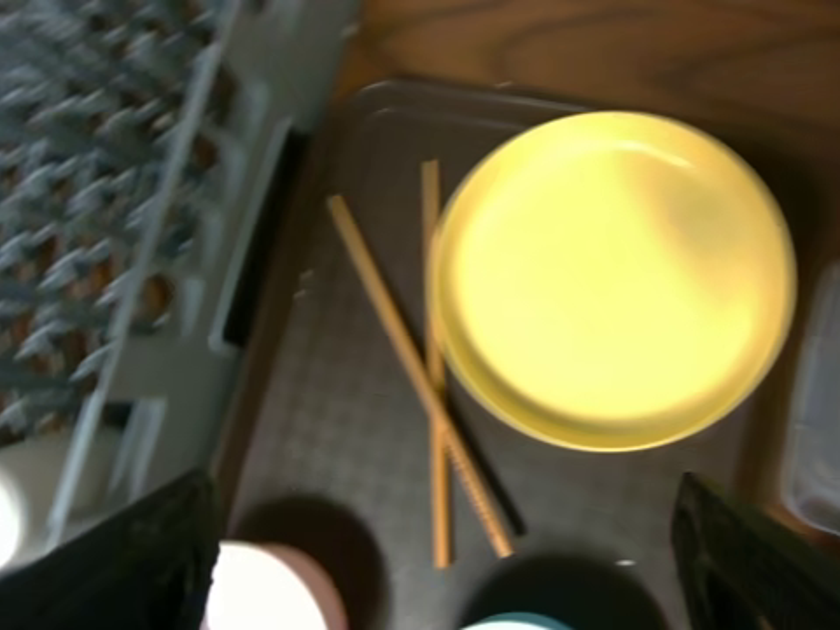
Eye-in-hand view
### is the yellow plate seen at (613, 261) more right than the gripper fingers
Yes.

### how far till the fingertips are even with the yellow plate seen at (613, 261)
23.3 centimetres in the pointing direction.

